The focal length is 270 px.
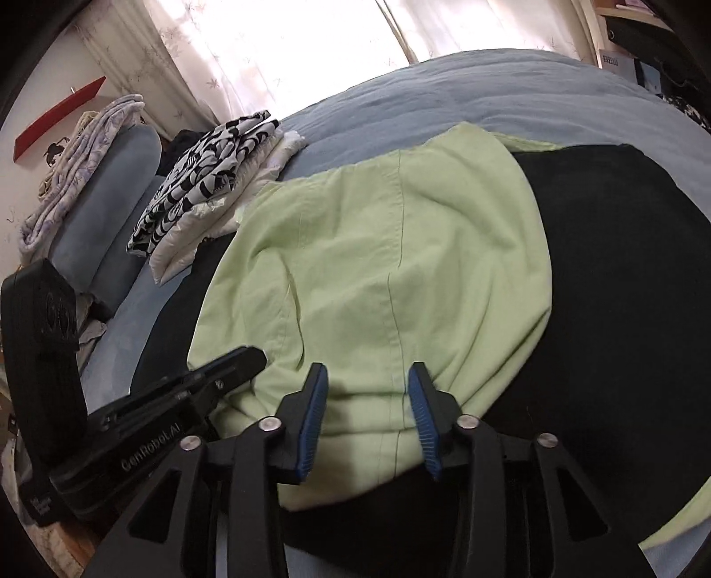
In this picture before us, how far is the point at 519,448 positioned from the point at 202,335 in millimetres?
247

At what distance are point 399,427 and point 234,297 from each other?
18.9cm

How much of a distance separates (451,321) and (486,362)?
0.102 ft

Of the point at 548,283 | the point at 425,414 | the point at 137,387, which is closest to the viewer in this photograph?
the point at 425,414

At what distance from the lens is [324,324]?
17.0cm

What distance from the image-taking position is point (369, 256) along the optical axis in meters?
0.19

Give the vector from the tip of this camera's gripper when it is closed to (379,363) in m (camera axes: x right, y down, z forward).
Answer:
(0.008, -0.001, 0.021)

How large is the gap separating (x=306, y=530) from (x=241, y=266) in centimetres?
22.9

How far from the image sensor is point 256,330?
0.20m

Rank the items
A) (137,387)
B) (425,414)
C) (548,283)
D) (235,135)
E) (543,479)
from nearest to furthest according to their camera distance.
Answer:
(543,479) → (425,414) → (548,283) → (137,387) → (235,135)

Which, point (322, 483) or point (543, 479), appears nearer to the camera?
point (543, 479)

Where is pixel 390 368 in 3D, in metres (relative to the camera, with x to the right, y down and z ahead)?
(0.016, 0.037, 0.145)

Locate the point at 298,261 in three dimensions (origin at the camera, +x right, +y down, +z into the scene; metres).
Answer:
(-0.053, -0.032, 0.222)

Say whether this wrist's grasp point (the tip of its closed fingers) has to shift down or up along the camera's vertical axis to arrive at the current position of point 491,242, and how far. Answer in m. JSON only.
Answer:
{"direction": "up", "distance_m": 0.075}

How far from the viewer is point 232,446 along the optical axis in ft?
0.24

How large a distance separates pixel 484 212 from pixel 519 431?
142 mm

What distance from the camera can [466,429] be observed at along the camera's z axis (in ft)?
0.24

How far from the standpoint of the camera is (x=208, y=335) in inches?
8.57

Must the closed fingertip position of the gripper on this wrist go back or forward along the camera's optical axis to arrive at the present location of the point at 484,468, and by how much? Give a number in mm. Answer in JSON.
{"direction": "back", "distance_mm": 71}

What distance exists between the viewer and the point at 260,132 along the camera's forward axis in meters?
0.46

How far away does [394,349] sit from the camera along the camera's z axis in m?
0.15

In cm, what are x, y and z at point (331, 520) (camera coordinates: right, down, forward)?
(-1.8, 12.6, 11.8)

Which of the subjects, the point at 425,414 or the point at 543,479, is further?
the point at 425,414

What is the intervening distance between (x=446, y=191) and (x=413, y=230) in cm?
4.3

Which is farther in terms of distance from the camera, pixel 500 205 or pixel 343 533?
pixel 500 205

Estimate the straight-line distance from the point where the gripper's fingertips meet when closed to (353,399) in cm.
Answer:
2.5

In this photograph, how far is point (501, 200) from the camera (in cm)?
16.8
